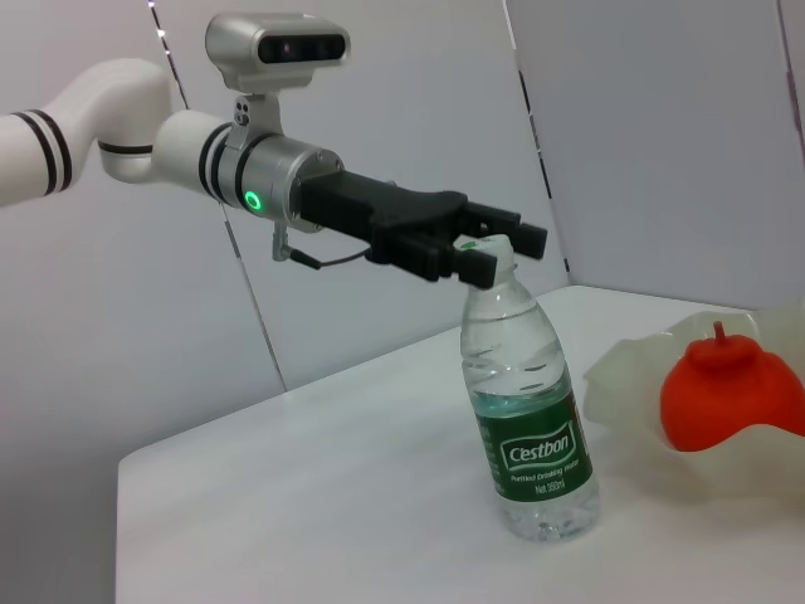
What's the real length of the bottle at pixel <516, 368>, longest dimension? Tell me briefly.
Probably 183 millimeters.
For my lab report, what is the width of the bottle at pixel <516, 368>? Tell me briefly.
About 59 millimeters across.
